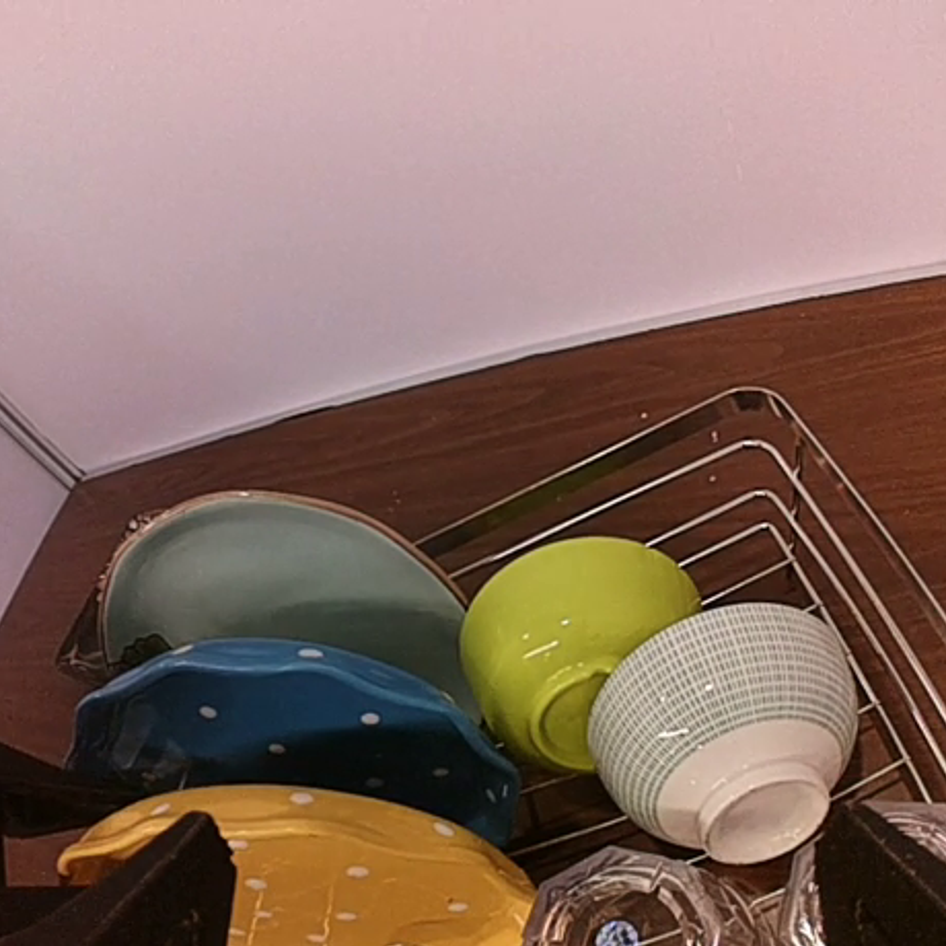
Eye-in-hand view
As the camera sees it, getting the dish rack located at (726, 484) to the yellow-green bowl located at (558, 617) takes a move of 11 centimetres left, 5 centimetres down and 15 centimetres back.
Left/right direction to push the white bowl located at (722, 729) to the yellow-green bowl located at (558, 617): left.
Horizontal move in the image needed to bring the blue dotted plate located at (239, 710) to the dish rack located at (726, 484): right.
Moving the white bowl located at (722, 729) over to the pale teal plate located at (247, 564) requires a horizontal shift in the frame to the left.
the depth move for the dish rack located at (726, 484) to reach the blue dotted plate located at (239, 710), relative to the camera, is closer
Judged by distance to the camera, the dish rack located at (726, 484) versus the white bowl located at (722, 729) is farther.
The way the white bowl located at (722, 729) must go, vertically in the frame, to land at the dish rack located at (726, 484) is up.
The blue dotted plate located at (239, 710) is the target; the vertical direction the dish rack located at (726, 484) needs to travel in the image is down.
